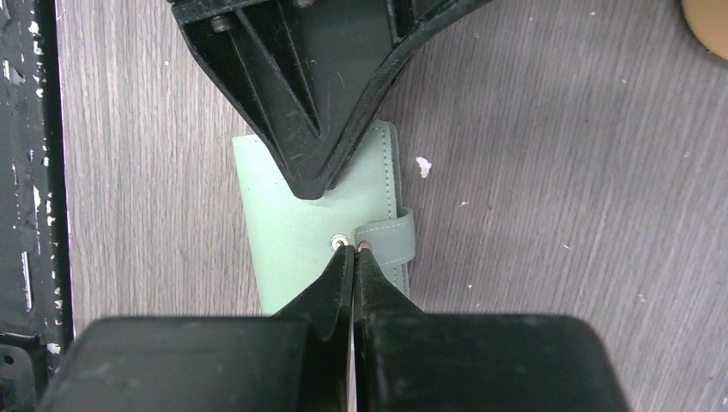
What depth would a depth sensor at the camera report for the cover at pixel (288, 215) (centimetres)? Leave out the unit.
16.6
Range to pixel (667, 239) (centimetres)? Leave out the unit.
17.8
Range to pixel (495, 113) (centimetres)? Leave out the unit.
17.3
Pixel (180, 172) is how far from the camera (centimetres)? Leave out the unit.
19.4
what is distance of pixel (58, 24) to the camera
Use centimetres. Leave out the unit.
18.2
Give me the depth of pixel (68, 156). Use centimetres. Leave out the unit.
19.8
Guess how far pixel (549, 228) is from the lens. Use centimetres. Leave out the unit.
18.3
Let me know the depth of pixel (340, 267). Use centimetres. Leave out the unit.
11.7
